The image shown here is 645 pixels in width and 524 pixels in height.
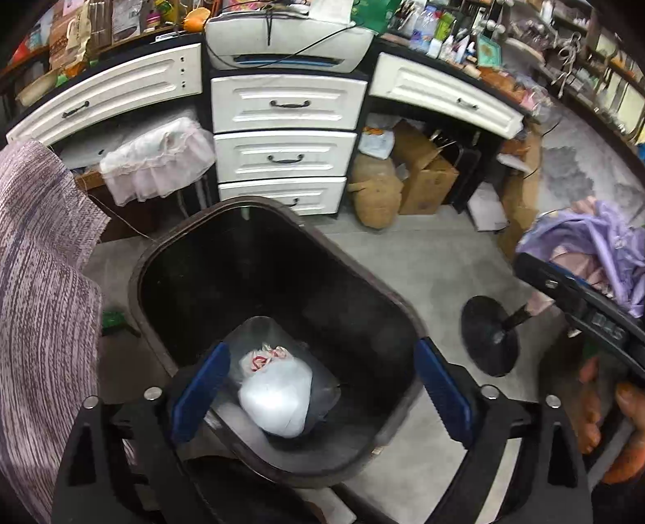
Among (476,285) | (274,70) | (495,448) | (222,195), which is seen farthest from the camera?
(476,285)

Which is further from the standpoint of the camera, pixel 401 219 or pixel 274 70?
pixel 401 219

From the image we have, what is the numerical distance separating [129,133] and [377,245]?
1.025 meters

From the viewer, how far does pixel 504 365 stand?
0.743 m

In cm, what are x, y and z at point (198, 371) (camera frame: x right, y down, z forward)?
(-4.8, 4.1, 8.2)

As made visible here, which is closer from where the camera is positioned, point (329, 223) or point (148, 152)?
point (148, 152)

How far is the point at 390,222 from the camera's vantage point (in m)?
1.036

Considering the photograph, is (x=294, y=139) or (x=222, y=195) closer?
(x=294, y=139)

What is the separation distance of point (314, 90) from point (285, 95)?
0.081 metres

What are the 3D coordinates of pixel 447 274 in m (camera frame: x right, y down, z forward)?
(0.542, 0.051, 1.002)

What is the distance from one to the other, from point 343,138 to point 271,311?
0.572 meters

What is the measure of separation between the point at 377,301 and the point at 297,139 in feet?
2.020

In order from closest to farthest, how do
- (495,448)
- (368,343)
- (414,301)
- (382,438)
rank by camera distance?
(495,448) < (382,438) < (368,343) < (414,301)

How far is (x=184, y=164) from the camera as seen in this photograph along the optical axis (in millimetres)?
616

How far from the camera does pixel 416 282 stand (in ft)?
3.102

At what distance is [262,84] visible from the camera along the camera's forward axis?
53.4 cm

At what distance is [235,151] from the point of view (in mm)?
673

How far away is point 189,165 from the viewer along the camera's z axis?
0.628 m

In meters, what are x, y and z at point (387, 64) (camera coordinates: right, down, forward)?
(0.186, -0.575, 0.550)

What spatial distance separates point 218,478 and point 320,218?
38.59 inches

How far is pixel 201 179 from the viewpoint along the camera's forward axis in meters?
0.792

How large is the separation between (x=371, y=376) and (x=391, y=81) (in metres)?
0.773

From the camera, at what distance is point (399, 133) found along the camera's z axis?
3.433ft
